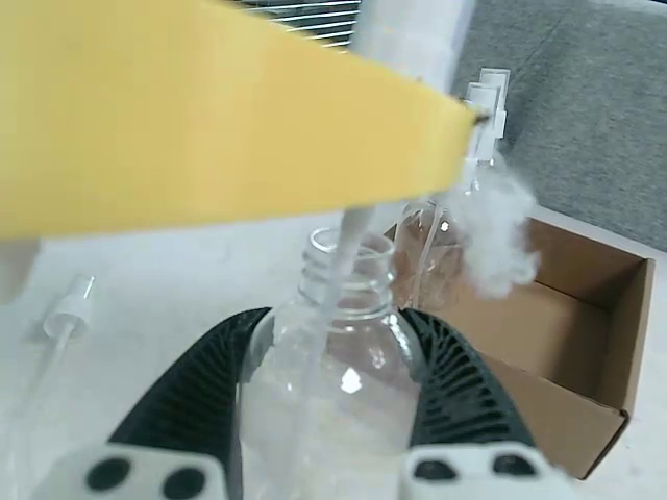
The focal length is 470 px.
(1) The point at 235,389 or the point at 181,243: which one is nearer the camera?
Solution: the point at 235,389
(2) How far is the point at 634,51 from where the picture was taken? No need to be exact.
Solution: 14 inches
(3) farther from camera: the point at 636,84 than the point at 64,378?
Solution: yep
